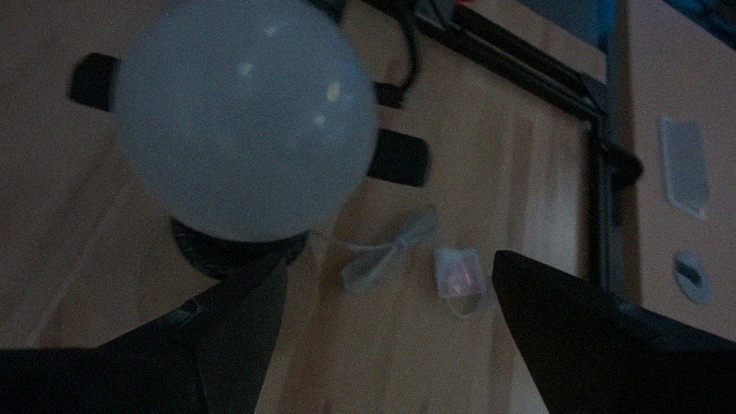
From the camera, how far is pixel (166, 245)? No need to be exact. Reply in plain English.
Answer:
Maybe 32 cm.
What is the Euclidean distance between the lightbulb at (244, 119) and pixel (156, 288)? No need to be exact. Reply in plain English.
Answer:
I'd say 28 cm.
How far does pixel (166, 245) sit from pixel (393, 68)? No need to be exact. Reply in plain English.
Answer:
That's roughly 34 cm.
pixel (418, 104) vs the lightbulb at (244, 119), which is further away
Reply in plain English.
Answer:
Pixel (418, 104) is farther.
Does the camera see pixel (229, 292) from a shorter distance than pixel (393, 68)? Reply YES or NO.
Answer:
YES
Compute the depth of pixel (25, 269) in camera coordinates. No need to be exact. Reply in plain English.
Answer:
Roughly 28 cm from the viewpoint.
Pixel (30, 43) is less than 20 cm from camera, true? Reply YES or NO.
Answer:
NO
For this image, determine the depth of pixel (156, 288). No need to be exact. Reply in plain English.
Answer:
31 cm or so.
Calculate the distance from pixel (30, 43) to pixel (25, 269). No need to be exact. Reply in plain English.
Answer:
Estimated: 21 cm.
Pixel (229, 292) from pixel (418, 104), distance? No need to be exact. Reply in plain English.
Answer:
Estimated: 44 cm.
